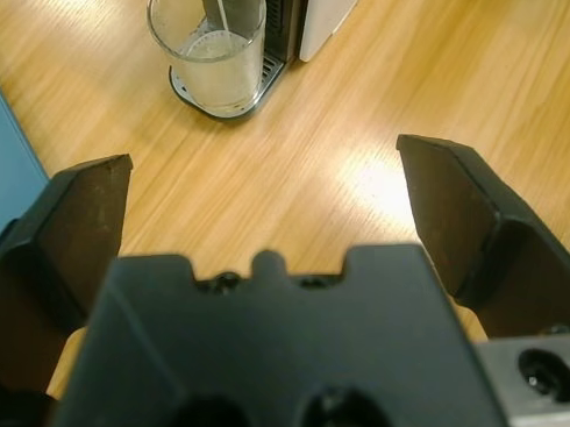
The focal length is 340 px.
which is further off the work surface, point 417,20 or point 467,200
point 467,200
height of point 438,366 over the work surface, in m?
approx. 0.244 m
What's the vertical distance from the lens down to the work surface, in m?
approx. 0.291 m
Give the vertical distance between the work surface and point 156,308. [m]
approx. 0.238 m
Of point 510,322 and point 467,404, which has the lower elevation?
point 510,322
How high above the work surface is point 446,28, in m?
approx. 0.000 m
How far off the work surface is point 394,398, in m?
approx. 0.246 m
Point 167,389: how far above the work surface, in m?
approx. 0.245 m
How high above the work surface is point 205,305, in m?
approx. 0.238 m
